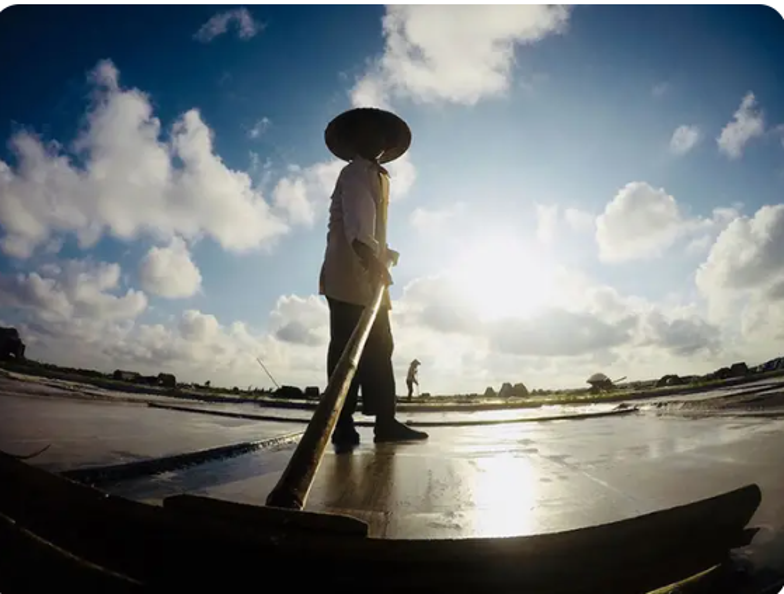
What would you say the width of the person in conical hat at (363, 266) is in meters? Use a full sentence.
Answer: For the person in conical hat at (363, 266), the width is 0.36 m.
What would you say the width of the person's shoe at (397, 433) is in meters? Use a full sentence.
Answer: For the person's shoe at (397, 433), the width is 0.09 m.
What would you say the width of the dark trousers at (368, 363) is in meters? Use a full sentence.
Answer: For the dark trousers at (368, 363), the width is 0.33 m.
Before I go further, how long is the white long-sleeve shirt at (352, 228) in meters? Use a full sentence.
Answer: In the real world, the longest dimension of the white long-sleeve shirt at (352, 228) is about 0.70 m.
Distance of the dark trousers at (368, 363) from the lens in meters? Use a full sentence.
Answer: Relative to the camera, the dark trousers at (368, 363) sits at a depth of 2.50 m.
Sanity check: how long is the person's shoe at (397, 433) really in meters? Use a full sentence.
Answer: Physically, the person's shoe at (397, 433) is about 0.26 m in length.
